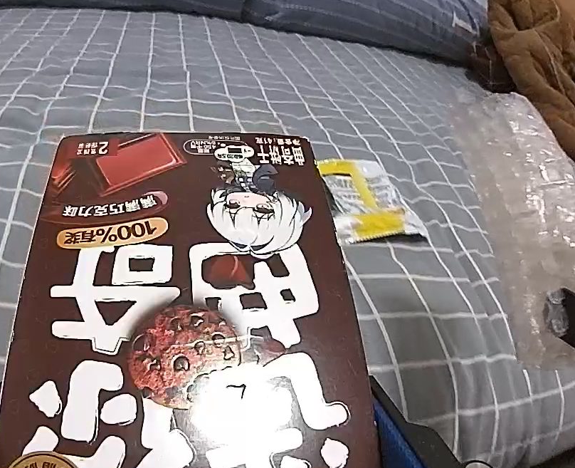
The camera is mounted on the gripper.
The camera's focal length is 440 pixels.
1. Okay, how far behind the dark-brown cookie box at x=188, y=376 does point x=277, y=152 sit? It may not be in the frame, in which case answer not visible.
~0.055 metres
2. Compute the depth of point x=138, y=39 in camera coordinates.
~0.635 metres
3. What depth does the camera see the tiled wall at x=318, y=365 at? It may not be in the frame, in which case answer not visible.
not visible
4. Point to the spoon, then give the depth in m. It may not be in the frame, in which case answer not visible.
not visible
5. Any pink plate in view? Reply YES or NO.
NO
